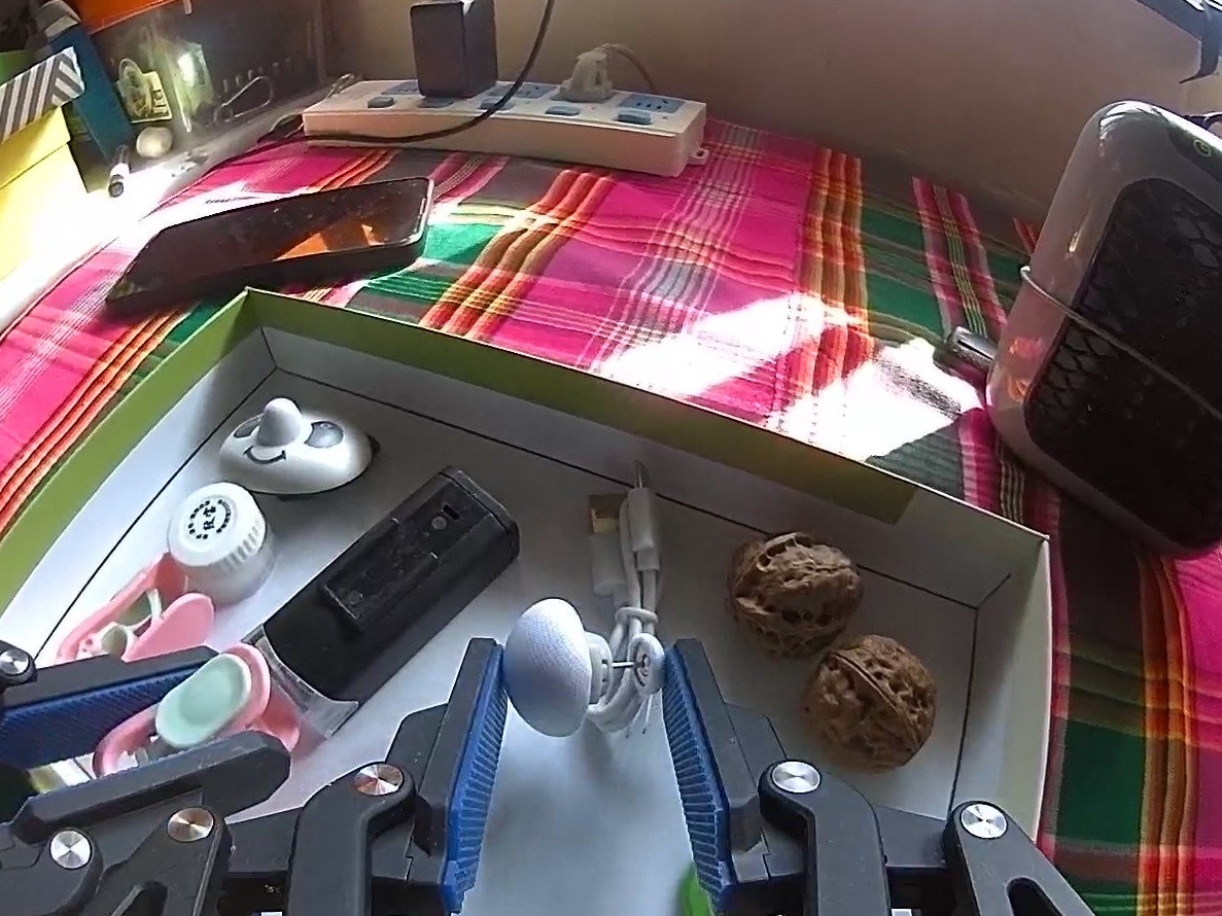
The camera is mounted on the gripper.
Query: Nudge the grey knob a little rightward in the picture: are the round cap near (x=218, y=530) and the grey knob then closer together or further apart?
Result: Further apart
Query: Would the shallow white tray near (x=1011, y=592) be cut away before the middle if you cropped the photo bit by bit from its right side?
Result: Yes
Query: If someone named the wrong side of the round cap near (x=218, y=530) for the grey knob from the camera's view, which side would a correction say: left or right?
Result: Right
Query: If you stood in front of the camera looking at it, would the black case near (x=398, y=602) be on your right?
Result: Yes
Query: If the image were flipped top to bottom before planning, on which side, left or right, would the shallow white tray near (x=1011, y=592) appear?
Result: Right
